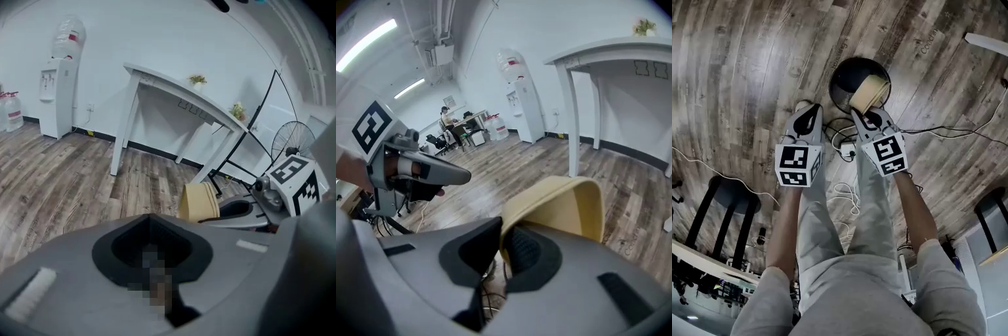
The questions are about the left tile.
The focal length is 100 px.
**Question:** Let me know the depth of pixel (205, 80). Use a full sentence.
**Answer:** Pixel (205, 80) lies at roughly 75.9 cm from the camera.

**Question:** I want to know how far the container at (201, 202) is from the camera. Use a full sentence.
**Answer:** In camera coordinates, the container at (201, 202) has a depth of 16.3 cm.

**Question:** Range to pixel (81, 96)? Use a full sentence.
**Answer:** Measured from the camera, pixel (81, 96) is 69.3 cm away.

